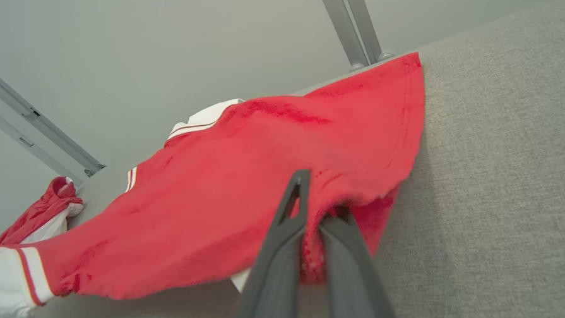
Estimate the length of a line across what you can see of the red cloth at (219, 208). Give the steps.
Actual span ≈ 30.6 cm
Opposite edges: (42, 260), (416, 152)
Apparent span = √((416 - 42)² + (260 - 152)²) = 389 px
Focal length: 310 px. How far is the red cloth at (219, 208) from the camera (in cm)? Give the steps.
Depth = focal length × actual span / apparent span = 310 × 30.6 / 389 = 24.4 cm
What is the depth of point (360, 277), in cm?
6.6
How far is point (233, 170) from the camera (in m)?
0.284
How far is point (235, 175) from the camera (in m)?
0.279
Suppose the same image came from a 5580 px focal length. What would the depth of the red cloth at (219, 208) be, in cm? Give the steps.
Depth = focal length × actual span / apparent span = 5580 × 30.6 / 389 = 438.9 cm
